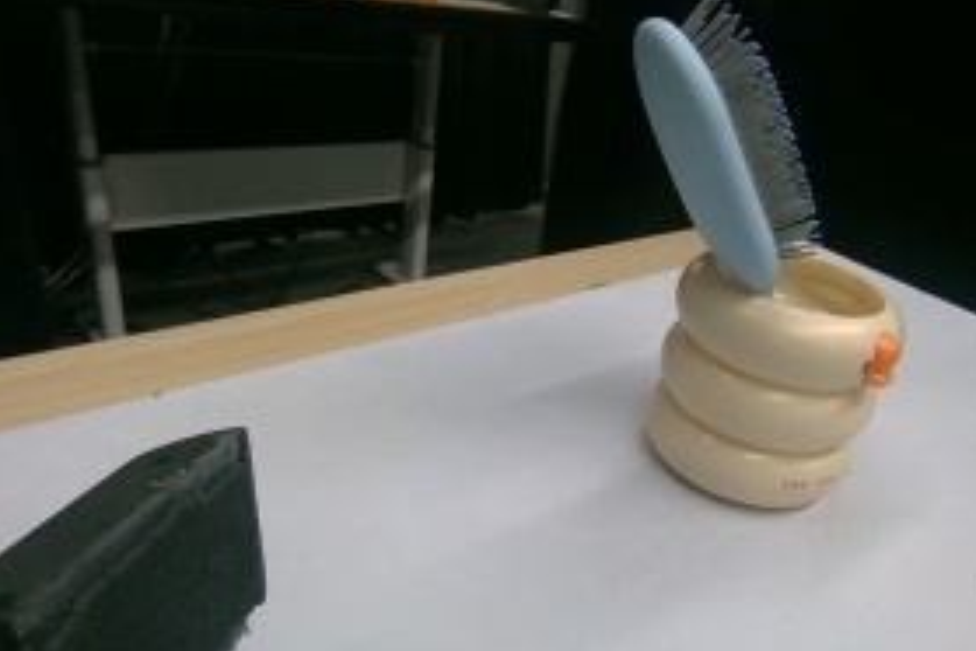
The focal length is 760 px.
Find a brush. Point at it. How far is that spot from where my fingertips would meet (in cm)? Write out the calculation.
Where the fingertips would meet: at (627, 456), depth ≈ 11.4 cm
Brush: at (708, 92), depth ≈ 26.9 cm
Ahead = object depth − fingertip depth = 26.9 − 11.4 = 15.5 cm
Right of the fingertips ≈ 4.2 cm
Down from the fingertips ≈ -11.9 cm
Distance = √(ahead² + right² + down²) = √(15.5² + 4.2² + (-11.9)²) = 20.0 cm
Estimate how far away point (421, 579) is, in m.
0.288
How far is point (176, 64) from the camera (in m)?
1.527
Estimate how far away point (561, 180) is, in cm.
169.6
